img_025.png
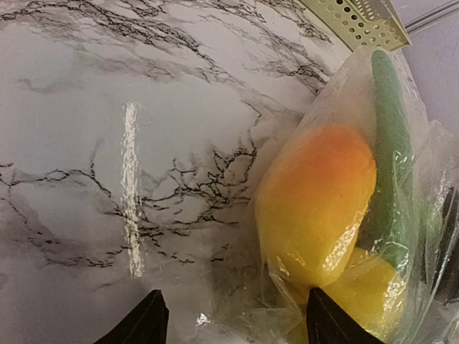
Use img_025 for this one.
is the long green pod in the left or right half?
Right.
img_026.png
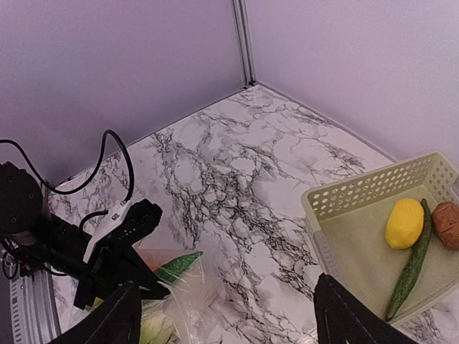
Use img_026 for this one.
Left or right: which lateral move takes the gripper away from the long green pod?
Left.
